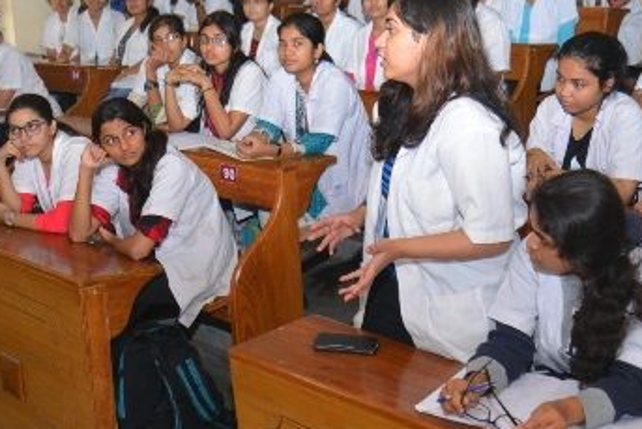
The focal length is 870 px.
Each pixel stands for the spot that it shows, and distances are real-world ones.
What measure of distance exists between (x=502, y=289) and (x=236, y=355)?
586 mm

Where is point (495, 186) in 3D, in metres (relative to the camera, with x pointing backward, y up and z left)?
(-1.80, 0.06, -0.36)

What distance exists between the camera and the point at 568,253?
164 cm

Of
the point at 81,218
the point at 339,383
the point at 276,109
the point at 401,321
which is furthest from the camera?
the point at 276,109

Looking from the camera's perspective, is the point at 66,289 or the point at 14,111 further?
the point at 14,111

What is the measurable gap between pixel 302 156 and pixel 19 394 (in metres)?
1.18

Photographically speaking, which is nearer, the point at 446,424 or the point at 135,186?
the point at 446,424

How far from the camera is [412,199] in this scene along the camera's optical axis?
195cm

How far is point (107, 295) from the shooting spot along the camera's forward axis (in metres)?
2.47

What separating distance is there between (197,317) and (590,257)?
1.58 metres

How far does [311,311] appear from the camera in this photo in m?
3.75

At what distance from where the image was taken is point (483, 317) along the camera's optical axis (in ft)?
6.46

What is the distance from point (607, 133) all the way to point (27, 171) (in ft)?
6.46

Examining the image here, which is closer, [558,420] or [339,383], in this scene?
[558,420]

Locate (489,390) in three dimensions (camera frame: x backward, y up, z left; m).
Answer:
(-1.63, -0.32, -0.31)

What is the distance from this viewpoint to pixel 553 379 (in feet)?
5.63

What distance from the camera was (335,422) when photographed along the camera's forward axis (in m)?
1.73

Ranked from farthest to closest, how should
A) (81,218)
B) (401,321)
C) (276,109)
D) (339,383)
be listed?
1. (276,109)
2. (81,218)
3. (401,321)
4. (339,383)

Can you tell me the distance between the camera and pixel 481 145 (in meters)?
1.79

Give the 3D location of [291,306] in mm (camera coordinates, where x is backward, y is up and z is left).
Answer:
(-2861, -295, 97)

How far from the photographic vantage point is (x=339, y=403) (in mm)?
1705

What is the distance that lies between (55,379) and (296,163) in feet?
3.19

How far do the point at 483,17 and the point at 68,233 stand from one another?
263cm
